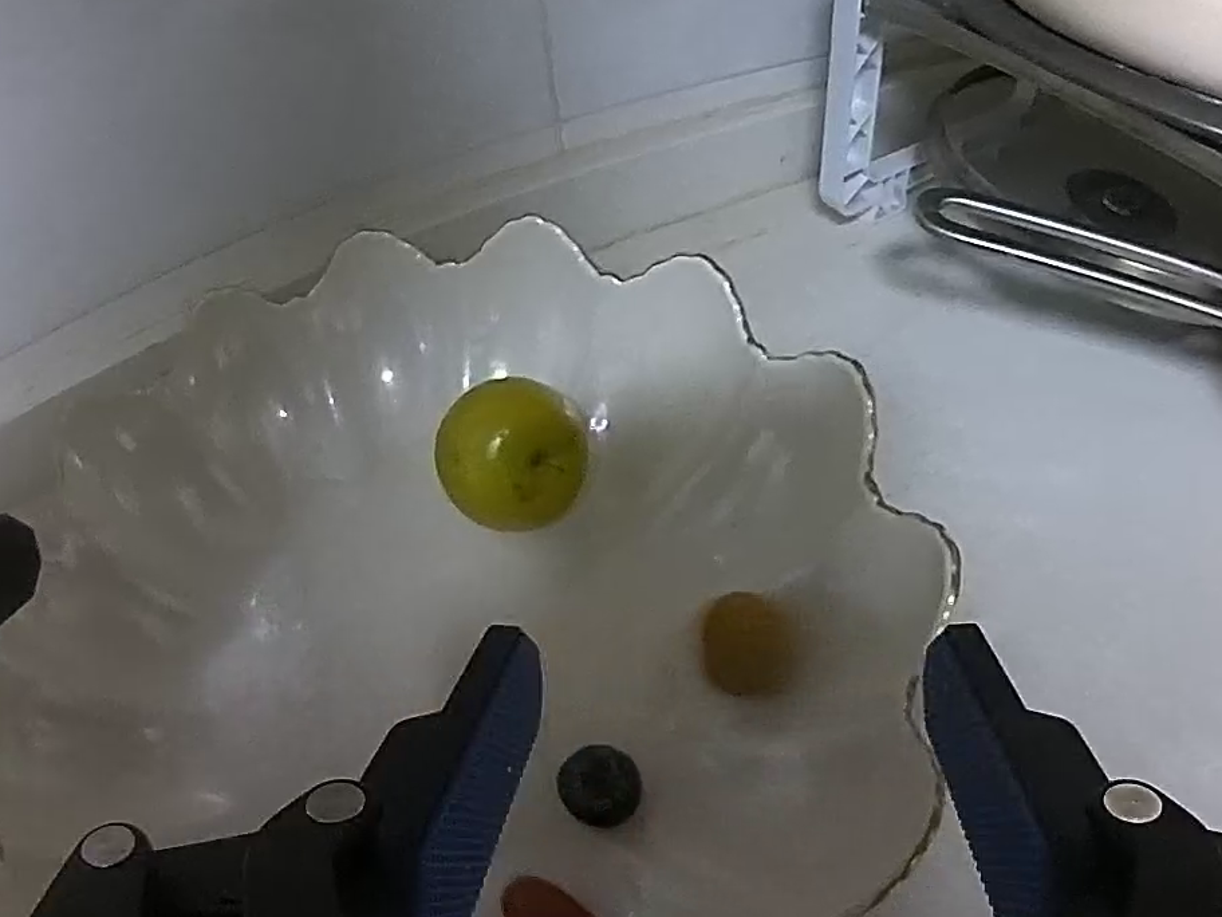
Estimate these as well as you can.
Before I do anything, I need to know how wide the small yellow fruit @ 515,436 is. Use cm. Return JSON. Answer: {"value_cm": 4.8}
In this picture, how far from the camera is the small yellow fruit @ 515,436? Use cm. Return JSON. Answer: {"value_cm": 23.9}
